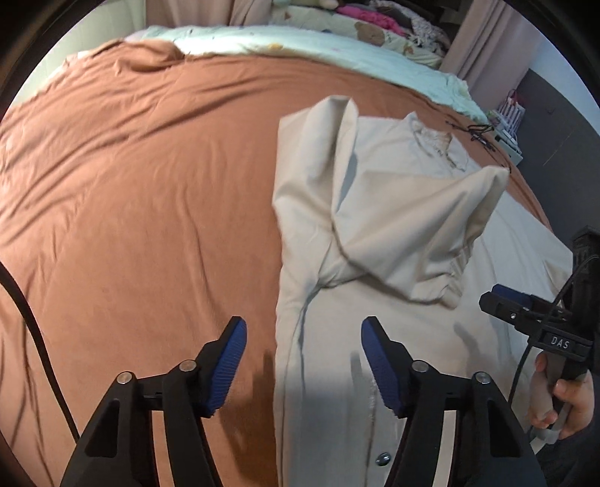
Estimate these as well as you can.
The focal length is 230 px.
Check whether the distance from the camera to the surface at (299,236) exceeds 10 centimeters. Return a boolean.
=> true
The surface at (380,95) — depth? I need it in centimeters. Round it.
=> about 47 centimeters
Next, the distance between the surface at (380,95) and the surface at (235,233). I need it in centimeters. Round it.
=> about 55 centimeters
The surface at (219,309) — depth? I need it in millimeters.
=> about 177 millimeters
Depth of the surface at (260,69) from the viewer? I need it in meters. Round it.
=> about 0.42 meters
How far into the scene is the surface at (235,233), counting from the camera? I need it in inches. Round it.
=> about 8 inches
